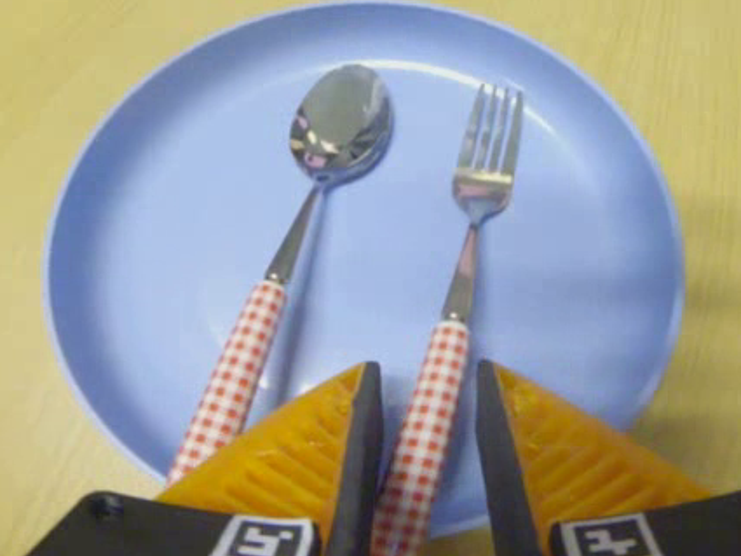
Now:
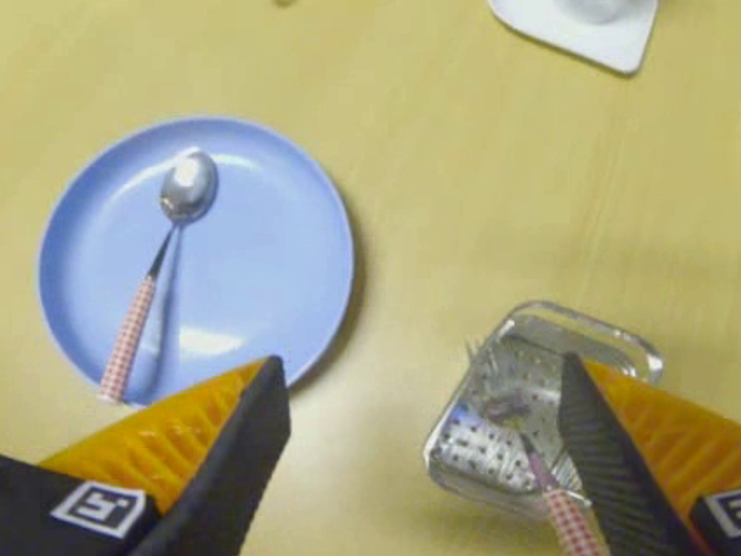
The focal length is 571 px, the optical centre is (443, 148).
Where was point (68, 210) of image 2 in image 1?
[111, 148]
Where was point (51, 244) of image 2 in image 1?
[78, 202]
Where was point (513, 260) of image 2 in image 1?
out of view
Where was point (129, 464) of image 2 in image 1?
on the gripper
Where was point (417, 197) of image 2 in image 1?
[684, 120]
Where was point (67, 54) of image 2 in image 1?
out of view
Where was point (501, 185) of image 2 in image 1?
out of view
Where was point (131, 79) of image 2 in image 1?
out of view
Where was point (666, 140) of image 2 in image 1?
out of view
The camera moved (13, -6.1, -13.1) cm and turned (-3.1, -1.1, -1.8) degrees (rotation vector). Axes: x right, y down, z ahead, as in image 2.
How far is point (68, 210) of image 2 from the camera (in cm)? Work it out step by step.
In image 1: (111, 148)
Lens distortion: too large to triangulate
Estimated depth ≈ 31.9 cm
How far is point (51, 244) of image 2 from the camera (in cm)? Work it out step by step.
In image 1: (78, 202)
Lens distortion: too large to triangulate
Estimated depth ≈ 30.2 cm
